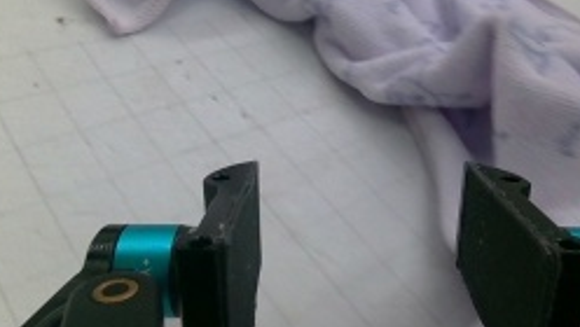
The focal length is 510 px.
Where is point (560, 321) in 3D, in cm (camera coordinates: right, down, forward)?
(3.7, 2.2, 6.8)

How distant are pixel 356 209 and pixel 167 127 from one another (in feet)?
0.246

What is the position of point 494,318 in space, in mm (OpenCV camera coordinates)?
(34, 26, 83)

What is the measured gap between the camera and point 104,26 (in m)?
0.223

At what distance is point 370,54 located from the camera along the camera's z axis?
0.228m

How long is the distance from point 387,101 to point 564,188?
3.13 inches

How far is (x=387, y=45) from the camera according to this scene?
0.747 feet

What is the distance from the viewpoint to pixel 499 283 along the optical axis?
0.082 metres

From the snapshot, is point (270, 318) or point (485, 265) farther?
point (270, 318)

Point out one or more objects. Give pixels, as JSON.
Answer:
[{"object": "cloth", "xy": [539, 75]}]

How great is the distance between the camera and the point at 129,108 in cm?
19.1

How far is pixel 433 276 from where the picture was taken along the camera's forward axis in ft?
0.547

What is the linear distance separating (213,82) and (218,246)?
14.8 centimetres

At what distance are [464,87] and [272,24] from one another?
0.103 m

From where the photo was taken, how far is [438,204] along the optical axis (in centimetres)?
19.1

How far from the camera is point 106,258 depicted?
0.079 metres

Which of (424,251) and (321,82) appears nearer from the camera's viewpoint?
(424,251)

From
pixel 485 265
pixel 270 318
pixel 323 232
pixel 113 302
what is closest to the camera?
pixel 113 302
